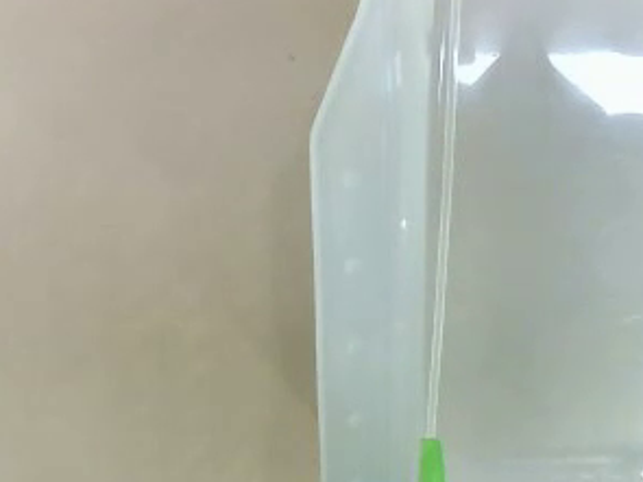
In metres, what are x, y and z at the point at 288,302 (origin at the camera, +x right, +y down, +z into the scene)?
(-0.008, 0.015, 0.195)

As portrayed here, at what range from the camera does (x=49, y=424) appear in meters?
0.223

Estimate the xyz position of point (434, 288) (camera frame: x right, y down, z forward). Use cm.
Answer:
(2.7, 1.1, 18.7)

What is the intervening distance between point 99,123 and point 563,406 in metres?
0.134

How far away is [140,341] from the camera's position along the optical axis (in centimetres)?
20.7

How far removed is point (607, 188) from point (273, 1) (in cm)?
8.6

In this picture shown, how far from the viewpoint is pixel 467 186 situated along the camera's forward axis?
181 mm

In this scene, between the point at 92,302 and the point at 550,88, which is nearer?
the point at 550,88

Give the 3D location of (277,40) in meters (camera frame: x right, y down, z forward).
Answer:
(-0.010, -0.045, 0.174)

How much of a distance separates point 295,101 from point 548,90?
5.7cm

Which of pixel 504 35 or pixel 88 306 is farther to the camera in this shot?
pixel 88 306

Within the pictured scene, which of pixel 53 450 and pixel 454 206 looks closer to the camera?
pixel 454 206

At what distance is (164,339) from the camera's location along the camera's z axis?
0.672 ft

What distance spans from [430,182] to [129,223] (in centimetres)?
7.6

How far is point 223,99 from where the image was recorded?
0.593 ft

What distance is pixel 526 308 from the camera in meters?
0.180

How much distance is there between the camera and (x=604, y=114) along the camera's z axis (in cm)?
16.4

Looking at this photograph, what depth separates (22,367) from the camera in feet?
0.712

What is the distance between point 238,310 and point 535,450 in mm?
84

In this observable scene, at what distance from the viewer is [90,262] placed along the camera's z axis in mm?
201
